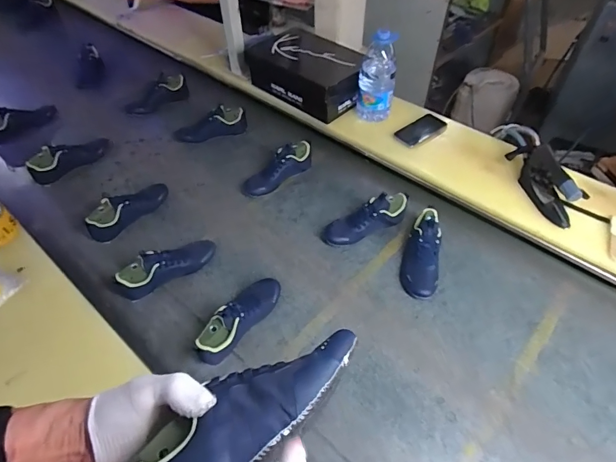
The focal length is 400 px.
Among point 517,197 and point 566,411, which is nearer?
point 566,411

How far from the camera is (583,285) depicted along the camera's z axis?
0.887 metres

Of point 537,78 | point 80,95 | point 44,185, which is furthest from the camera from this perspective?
point 537,78

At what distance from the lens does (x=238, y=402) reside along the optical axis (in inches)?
12.70

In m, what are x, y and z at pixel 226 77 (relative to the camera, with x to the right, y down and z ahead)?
(-0.279, -0.526, 1.363)

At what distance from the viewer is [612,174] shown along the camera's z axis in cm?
131.6

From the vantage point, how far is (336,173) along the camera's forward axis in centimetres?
113.1

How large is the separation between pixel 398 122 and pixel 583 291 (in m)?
0.635

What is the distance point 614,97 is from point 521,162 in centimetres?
122.6

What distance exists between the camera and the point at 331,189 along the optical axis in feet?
3.559

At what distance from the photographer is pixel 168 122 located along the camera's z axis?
1.279m

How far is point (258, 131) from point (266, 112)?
69mm

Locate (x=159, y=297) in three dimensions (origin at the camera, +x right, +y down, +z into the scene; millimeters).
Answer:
(-330, 147, 881)

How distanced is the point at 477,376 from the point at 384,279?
264 mm

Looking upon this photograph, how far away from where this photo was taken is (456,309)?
856mm

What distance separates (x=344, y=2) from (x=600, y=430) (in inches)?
53.16

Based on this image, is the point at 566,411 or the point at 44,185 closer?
the point at 566,411

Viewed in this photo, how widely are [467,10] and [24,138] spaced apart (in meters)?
2.467

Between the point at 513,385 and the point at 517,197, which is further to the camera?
the point at 517,197

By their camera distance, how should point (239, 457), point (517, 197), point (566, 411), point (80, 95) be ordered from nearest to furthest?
point (239, 457), point (566, 411), point (517, 197), point (80, 95)

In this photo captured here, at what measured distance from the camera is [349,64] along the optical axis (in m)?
1.235

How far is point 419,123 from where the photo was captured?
116.7cm

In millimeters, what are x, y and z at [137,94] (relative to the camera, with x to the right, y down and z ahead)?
(-562, -450, 1312)
